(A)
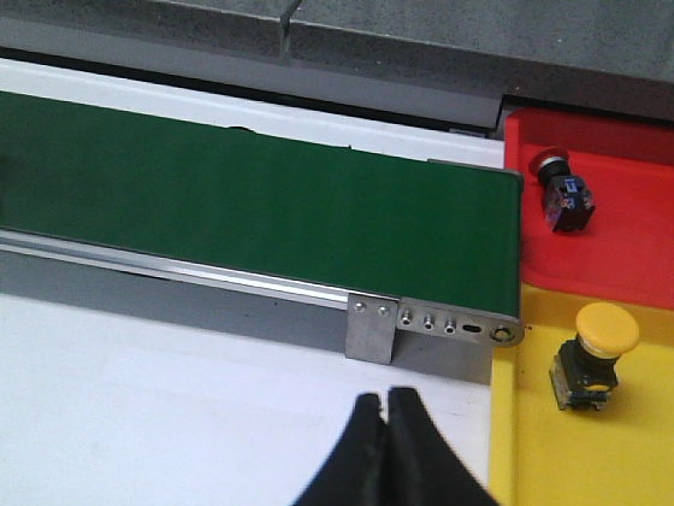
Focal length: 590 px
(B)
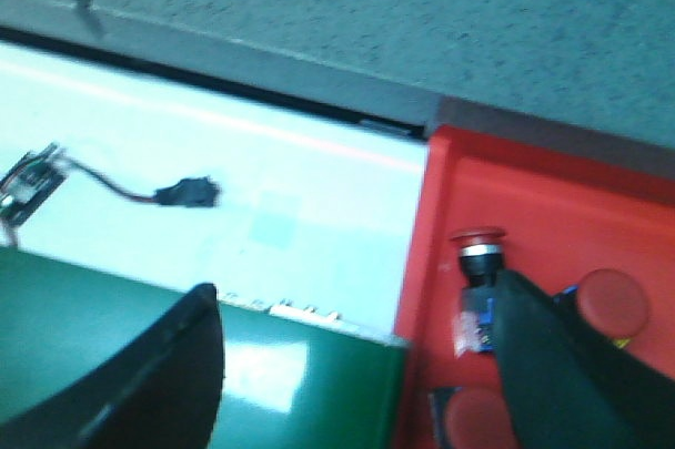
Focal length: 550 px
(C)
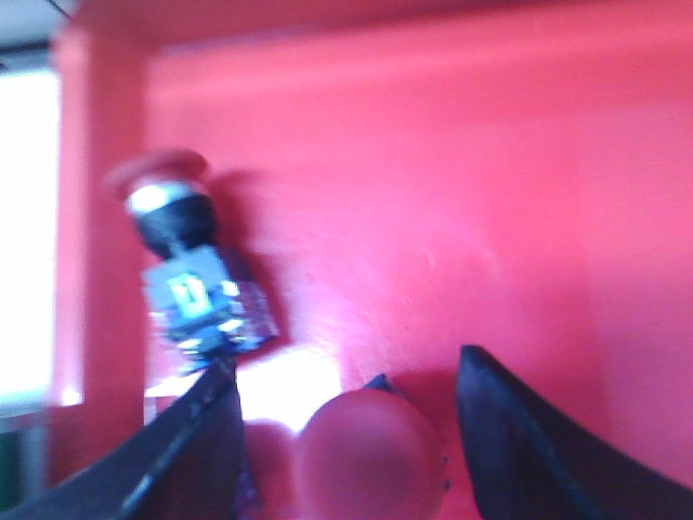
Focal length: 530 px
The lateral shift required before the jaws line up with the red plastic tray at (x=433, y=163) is 3 centimeters right.
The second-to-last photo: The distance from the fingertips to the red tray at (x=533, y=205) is 31 centimeters.
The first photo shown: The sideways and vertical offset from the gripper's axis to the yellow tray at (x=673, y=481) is 18 centimeters right and 18 centimeters down.
